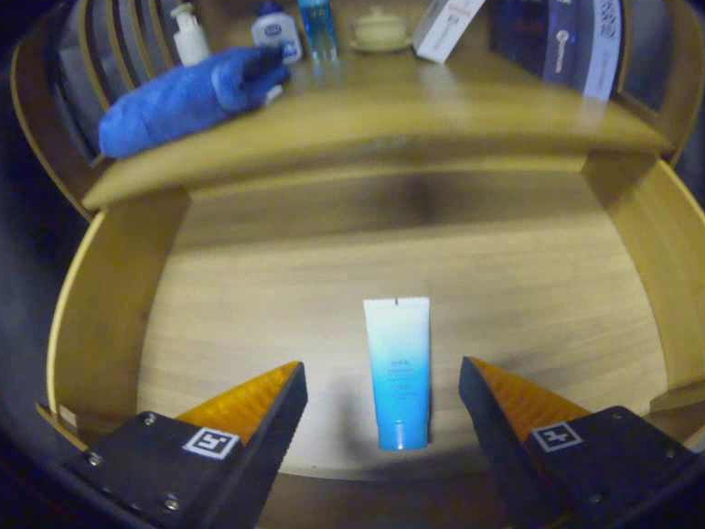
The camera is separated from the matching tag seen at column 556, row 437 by 6.0 cm.
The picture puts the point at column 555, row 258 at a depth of 23.6 cm.
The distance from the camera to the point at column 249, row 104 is 20.2 cm.
